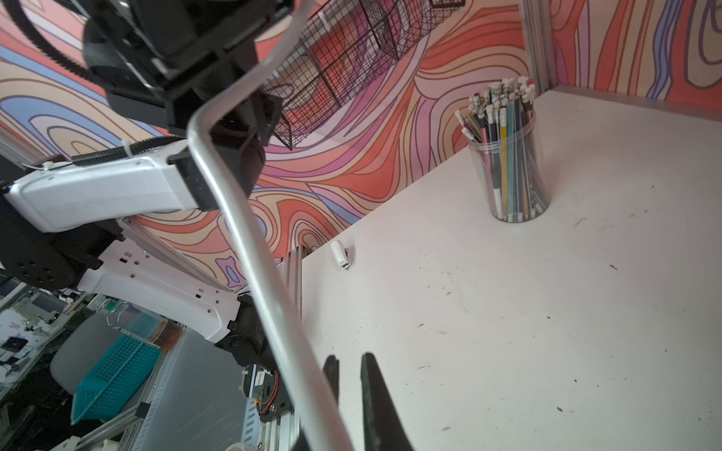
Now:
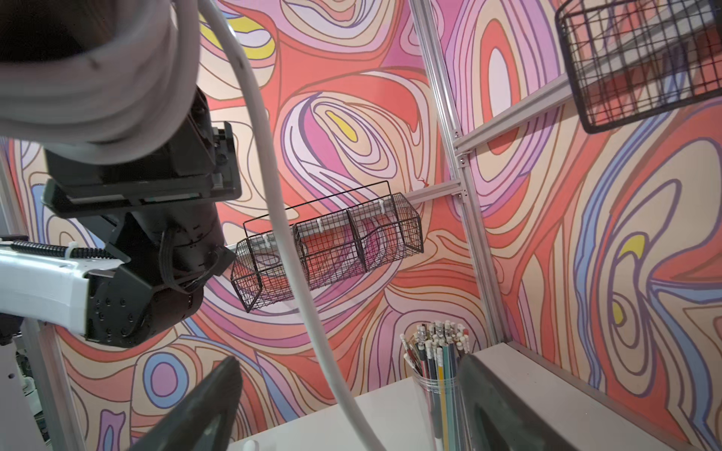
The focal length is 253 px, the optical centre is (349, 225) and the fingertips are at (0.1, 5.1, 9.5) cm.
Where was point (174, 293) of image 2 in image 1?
[252, 149]
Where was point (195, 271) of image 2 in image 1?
[252, 127]
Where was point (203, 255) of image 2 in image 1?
[254, 108]
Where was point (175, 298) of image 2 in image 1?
[252, 154]
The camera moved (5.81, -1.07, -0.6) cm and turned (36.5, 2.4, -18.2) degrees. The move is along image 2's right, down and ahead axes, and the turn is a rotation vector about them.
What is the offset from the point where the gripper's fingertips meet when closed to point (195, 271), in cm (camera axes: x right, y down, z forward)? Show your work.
Same point in image 1: (252, 127)
Lens distortion: small
With the camera's turn undone = (252, 127) rotated by (-36.5, -2.4, 18.2) degrees = (255, 265)
Parallax in x = 255 - 195 = 60 px
Pixels from centre = 255 - 349 = -94 px
Depth = (focal length * move right - pixels from centre * move ahead) / parallax = (253 * 5.81 - (-94) * (-0.6)) / 60 = (1469.93 - 56.4) / 60 = 1413.53 / 60 = 23.6 cm
Right of the camera: about -14.3 cm
Down from the camera: about 4.0 cm
Offset = (right, down, depth) - fingertips = (-14.3, 4.0, 23.6) - (0.1, 5.1, 9.5) = (-14.4, -1.1, 14.1) cm
Would the fingertips close on that exact spot? no
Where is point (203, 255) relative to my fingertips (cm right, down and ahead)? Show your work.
Same point in image 1: (254, 108)
Lens distortion: small
With the camera's turn undone = (254, 108) rotated by (-36.5, -2.4, 18.2) degrees = (265, 251)
Parallax in x = 265 - 203 = 62 px
Pixels from centre = 265 - 349 = -84 px
Depth = (focal length * move right - pixels from centre * move ahead) / parallax = (253 * 5.81 - (-84) * (-0.6)) / 62 = (1469.93 - 50.4) / 62 = 1419.53 / 62 = 22.9 cm
Right of the camera: about -13.2 cm
Down from the camera: about 2.5 cm
Offset = (right, down, depth) - fingertips = (-13.2, 2.5, 22.9) - (0.1, 5.1, 9.5) = (-13.3, -2.6, 13.4) cm
Would the fingertips close on that exact spot? no
